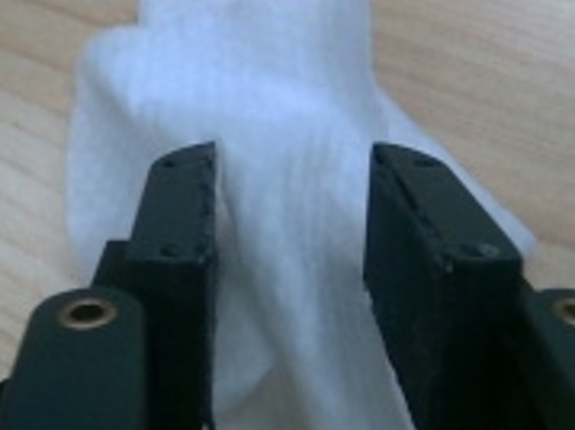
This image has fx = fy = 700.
The camera is separated from the white wipe at (265, 113) by 126 millimetres.
Of the spot at pixel (239, 283) and the spot at pixel (30, 81), the camera is closer to the spot at pixel (239, 283).
The distance of the spot at pixel (239, 283) from the white wipe at (265, 113) is about 32 millimetres.
Depth comparison of the spot at pixel (348, 267) and the spot at pixel (62, 229): the farther is the spot at pixel (62, 229).
The spot at pixel (380, 152) is at a depth of 97 millimetres.
From the lens, the spot at pixel (566, 190) is about 143 millimetres away.
The Euclidean distance from the spot at pixel (130, 94) to the spot at pixel (348, 267) measures 58 millimetres.
Going straight from the spot at pixel (62, 229) to the spot at pixel (380, 152) covers 70 millimetres.
